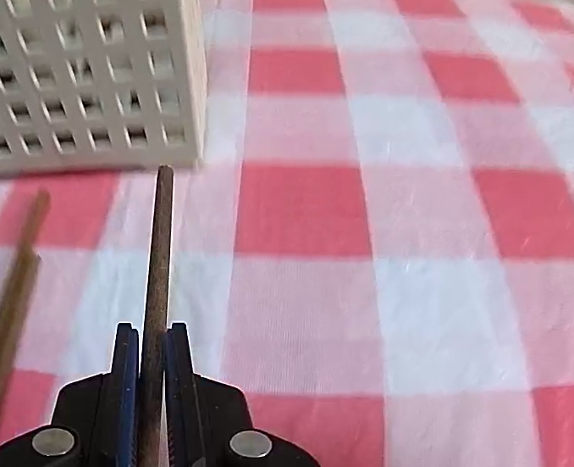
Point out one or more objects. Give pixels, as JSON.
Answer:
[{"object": "darker chopstick", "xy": [157, 281]}]

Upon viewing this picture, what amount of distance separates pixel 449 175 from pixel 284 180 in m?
0.080

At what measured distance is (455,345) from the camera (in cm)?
18.3

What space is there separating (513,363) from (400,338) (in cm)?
4.6

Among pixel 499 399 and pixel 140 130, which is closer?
pixel 499 399

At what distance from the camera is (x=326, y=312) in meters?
0.192

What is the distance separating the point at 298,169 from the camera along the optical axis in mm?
243

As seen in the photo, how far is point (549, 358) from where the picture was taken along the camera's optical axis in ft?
0.588

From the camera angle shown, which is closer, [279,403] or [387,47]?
[279,403]

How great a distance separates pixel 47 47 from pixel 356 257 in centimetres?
14.9

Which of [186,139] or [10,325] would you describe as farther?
[186,139]

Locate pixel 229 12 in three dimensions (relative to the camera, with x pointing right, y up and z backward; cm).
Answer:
(-3.7, 16.3, -36.3)

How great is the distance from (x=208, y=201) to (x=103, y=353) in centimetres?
8.4

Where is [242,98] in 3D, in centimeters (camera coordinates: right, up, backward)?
(-2.3, 7.4, -28.3)

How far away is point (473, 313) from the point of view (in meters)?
0.193

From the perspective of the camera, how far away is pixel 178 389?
0.097m

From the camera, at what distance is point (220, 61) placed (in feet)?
1.024

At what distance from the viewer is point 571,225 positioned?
225 millimetres
